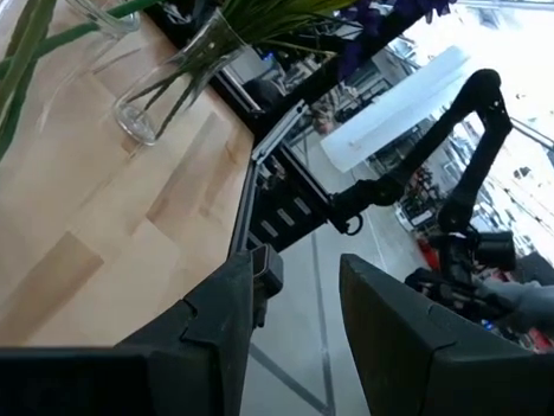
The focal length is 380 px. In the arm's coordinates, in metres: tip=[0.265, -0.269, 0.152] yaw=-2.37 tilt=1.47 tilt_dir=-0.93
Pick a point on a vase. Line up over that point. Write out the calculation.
Vase: at (214, 46)
Spot straight below the gripper: below the image
Offset right in the image ≈ -0.055 m
Offset up in the image ≈ 0.274 m
Image right, in the arm's axes = (cos(yaw), sin(yaw)) = (cos(-2.37), sin(-2.37)) = (-0.717, -0.697)
Image up, in the arm's axes = (-sin(yaw), cos(yaw)) = (0.697, -0.717)
Move = offset right × image right + offset up × image up = -0.055 × (-0.717, -0.697) + 0.274 × (0.697, -0.717) = (0.230, -0.158) m
New position = tip + move = (0.265, -0.269) + (0.230, -0.158) = (0.495, -0.427) m
Distance to move = √(0.230² + (-0.158)²) = 0.279 m
Lined up already (within 0.02 m)? 0.279 ≥ 0.02, so no
